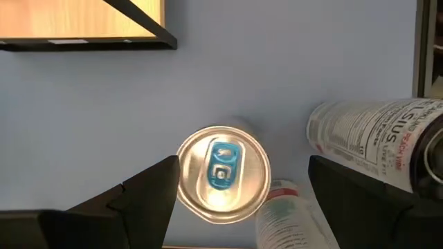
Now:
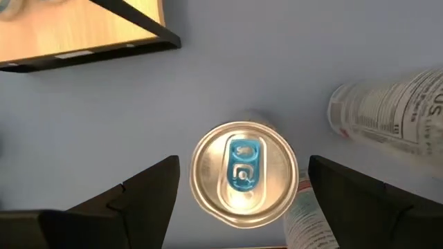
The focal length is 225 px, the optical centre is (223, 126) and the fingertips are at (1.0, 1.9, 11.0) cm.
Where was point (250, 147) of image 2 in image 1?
[230, 150]
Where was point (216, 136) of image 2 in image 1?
[200, 137]
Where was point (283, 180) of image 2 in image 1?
[256, 183]
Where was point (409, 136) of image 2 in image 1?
[370, 157]
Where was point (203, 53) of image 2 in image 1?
[198, 57]
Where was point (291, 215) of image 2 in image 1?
[264, 219]
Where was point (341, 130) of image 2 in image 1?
[317, 145]
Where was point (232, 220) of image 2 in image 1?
[208, 216]
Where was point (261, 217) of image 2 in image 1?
[234, 214]
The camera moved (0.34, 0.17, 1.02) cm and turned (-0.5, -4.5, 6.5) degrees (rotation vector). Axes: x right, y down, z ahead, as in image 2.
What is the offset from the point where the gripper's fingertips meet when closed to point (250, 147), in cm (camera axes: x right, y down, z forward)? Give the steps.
Same point in image 1: (230, 150)
Lens distortion: small
With the camera's turn undone = (230, 150) rotated by (0.5, 4.5, -6.5) degrees = (250, 146)
Disparity in y = 146 − 147 = -1 px, too small to triangulate
Depth ≈ 9.6 cm
Right of the camera = (x − centre x) × depth / focal length = (250 − 223) × 9.6 / 225 = 1.2 cm
Down from the camera = (y − centre y) × depth / focal length = (147 − 126) × 9.6 / 225 = 0.9 cm
From the fingertips = (right, down, depth) − fingertips = (1.2, 0.9, 9.6) − (1.0, 1.9, 11.0) = (0.2, -1.0, -1.4) cm
Between the fingers? maybe
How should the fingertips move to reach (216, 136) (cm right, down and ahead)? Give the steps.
Same point in image 1: (200, 137)
Lens distortion: small
With the camera's turn undone = (200, 137) rotated by (0.5, 4.5, -6.5) degrees = (219, 137)
Disparity in x = 219 − 216 = 3 px, too small to triangulate
Depth ≈ 9.8 cm
Right of the camera = (x − centre x) × depth / focal length = (216 − 223) × 9.8 / 225 = -0.3 cm
Down from the camera = (y − centre y) × depth / focal length = (136 − 126) × 9.8 / 225 = 0.4 cm
From the fingertips = (right, down, depth) − fingertips = (-0.3, 0.4, 9.8) − (1.0, 1.9, 11.0) = (-1.3, -1.5, -1.2) cm
Between the fingers? maybe
